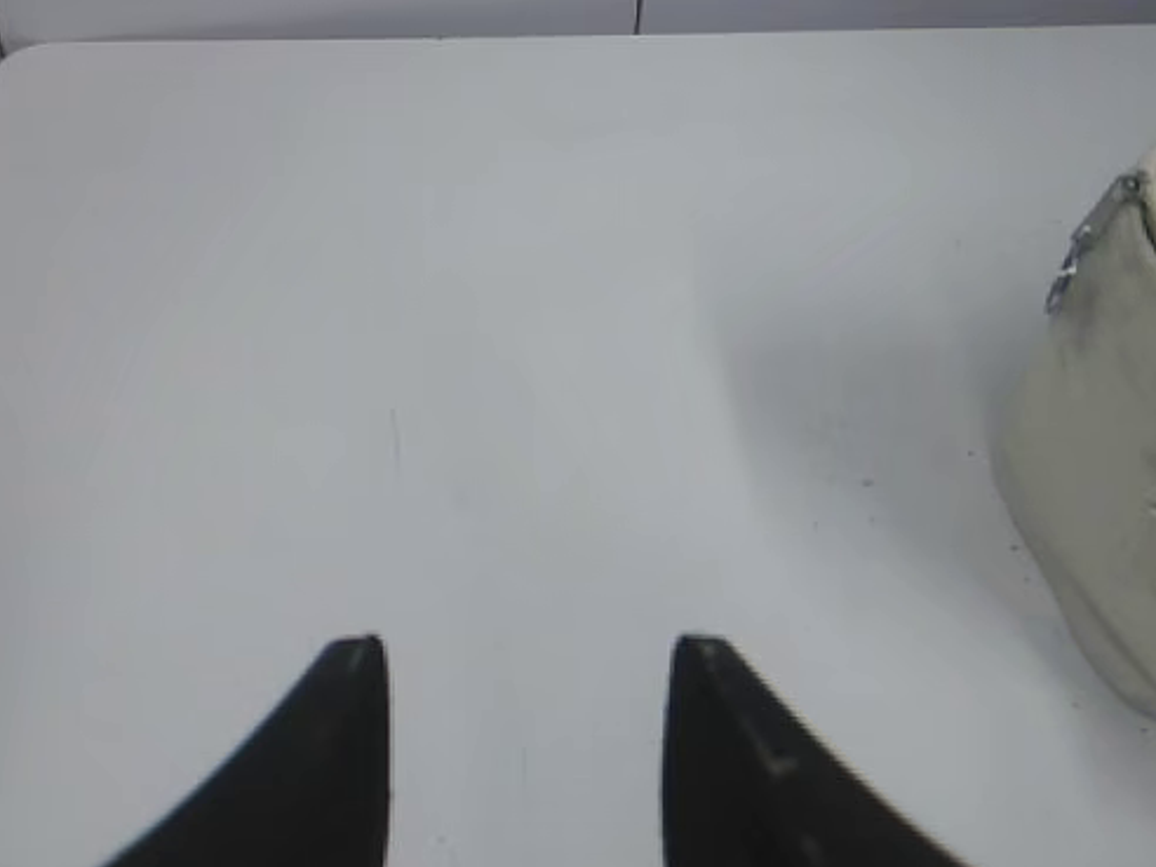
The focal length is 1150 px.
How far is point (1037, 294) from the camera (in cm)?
53.4
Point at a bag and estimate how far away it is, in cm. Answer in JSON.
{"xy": [1133, 494], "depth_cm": 35.9}
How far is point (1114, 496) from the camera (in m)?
0.366
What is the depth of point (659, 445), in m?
0.478
